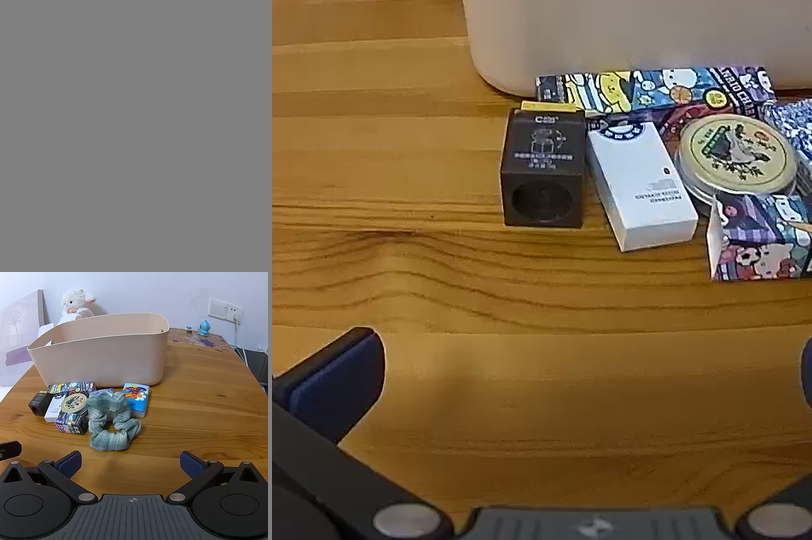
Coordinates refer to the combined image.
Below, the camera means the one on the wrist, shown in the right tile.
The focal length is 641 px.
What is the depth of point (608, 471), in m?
0.19
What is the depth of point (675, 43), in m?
0.29
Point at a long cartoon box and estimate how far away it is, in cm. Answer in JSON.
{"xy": [652, 88], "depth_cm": 29.0}
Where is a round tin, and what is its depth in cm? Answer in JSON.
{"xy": [737, 153], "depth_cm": 26.8}
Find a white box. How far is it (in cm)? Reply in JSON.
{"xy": [642, 186], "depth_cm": 26.1}
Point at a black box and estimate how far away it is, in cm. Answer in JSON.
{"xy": [542, 181], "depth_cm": 24.3}
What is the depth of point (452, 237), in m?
0.26
